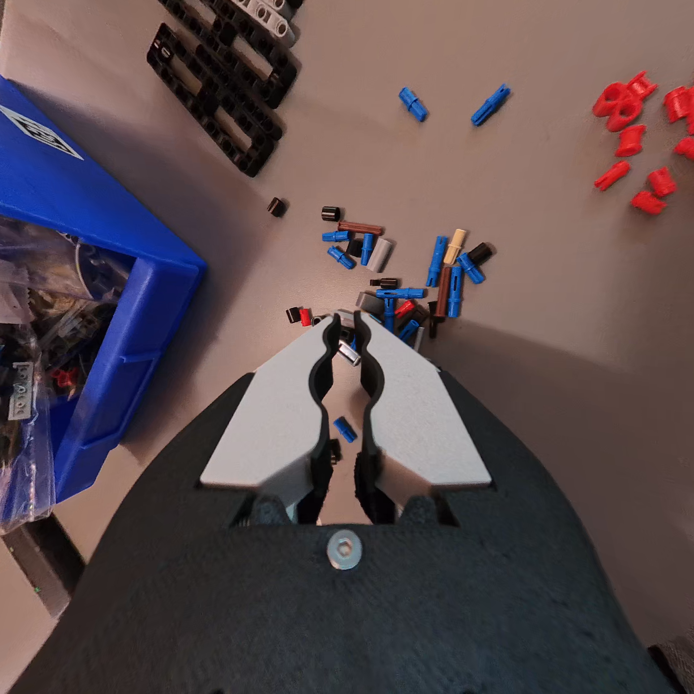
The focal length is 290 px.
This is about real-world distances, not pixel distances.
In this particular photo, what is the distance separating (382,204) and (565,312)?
3.95 inches

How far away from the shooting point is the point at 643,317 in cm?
12.0

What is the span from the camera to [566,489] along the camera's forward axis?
0.451 feet

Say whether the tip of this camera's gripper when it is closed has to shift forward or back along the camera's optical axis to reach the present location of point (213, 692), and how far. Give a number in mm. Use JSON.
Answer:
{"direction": "back", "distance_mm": 115}

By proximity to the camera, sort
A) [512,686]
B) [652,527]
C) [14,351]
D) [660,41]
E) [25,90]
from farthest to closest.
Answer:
[25,90] > [14,351] > [652,527] > [660,41] > [512,686]

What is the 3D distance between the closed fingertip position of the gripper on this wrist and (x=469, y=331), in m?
0.06

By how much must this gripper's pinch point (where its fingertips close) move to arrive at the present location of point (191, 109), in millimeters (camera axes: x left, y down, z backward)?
(92, -126, -22)

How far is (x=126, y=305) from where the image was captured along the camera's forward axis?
0.496 feet

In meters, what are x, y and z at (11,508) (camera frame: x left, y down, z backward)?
(0.173, 0.083, -0.150)

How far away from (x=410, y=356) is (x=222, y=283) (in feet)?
0.47

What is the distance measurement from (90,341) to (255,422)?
0.678ft

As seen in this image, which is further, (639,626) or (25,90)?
(25,90)

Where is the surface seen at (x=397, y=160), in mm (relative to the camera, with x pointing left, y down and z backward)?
(-25, -93, -145)

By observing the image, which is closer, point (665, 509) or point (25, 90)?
point (665, 509)

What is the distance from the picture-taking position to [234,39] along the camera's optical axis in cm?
16.6

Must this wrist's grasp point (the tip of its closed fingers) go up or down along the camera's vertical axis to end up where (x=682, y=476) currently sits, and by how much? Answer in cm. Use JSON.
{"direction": "down", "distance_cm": 7.0}

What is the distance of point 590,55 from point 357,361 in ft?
0.53

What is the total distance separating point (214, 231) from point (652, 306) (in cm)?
22.9

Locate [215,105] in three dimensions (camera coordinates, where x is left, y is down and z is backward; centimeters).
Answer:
(7.8, -14.4, -17.4)

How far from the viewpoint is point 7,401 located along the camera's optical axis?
0.510ft

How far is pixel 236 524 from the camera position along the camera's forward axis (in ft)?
0.19

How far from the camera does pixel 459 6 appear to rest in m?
0.13

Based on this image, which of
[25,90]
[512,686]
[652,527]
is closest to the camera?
[512,686]

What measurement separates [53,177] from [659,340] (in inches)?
11.10

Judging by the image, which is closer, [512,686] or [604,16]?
[512,686]

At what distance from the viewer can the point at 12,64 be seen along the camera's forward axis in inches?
9.26

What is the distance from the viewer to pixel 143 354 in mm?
172
